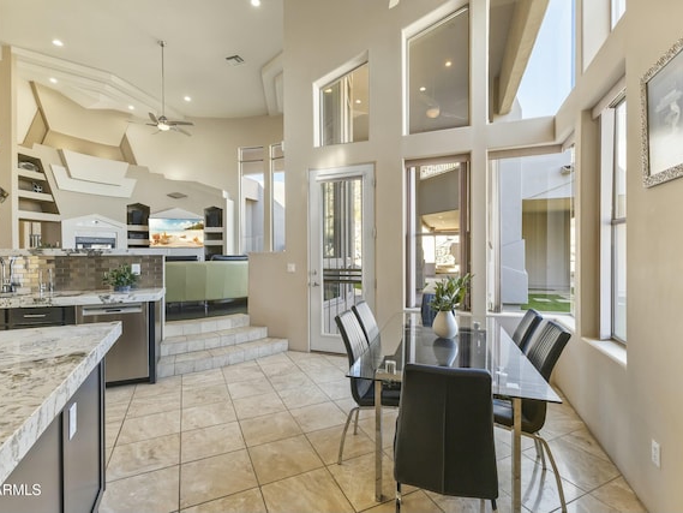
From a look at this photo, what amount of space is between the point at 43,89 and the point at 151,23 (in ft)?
15.3

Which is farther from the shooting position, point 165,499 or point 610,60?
point 610,60

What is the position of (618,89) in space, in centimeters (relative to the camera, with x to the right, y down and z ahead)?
(189, -114, 238)

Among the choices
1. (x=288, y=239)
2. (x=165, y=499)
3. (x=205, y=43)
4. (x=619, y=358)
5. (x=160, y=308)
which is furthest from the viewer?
(x=205, y=43)

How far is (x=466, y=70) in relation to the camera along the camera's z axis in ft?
13.0

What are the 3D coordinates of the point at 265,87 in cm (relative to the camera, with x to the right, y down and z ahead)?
(-173, -387, 794)

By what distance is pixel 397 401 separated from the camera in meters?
2.15

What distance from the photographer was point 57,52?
6.60 metres

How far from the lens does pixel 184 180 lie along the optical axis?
10194mm

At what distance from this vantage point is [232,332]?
181 inches

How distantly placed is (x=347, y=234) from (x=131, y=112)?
8.37 meters

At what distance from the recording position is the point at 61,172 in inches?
332

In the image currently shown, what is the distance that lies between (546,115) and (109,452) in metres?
4.73

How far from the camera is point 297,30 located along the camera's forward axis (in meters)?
4.66

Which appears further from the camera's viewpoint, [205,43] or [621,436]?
[205,43]

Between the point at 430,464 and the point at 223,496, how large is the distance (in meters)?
1.19

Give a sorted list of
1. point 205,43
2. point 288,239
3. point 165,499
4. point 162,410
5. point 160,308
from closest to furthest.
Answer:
point 165,499, point 162,410, point 160,308, point 288,239, point 205,43

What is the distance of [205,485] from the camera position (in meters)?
1.99

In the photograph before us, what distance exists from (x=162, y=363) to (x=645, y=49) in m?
4.61

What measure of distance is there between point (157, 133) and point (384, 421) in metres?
10.6

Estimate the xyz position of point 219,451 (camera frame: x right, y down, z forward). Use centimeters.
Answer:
(-82, 131, 233)

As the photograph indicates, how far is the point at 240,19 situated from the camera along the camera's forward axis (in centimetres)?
561

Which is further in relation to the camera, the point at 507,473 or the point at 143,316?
the point at 143,316
